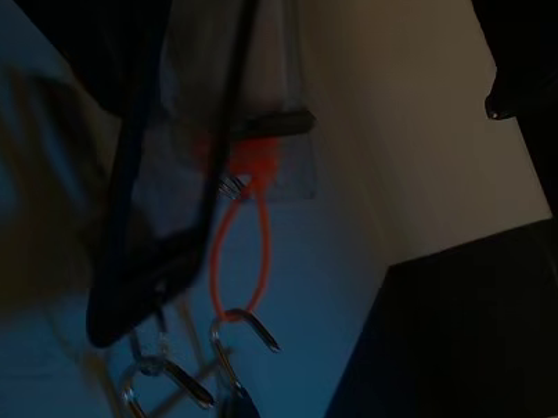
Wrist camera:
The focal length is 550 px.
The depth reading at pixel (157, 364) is 130 mm.
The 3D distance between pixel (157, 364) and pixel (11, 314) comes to 39 mm.
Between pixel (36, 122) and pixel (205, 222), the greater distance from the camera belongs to pixel (205, 222).
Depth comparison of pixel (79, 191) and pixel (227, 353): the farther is pixel (227, 353).
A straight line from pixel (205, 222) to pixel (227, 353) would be 60 mm long.
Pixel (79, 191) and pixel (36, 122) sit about 18 mm from each other.
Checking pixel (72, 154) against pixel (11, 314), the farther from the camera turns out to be pixel (72, 154).
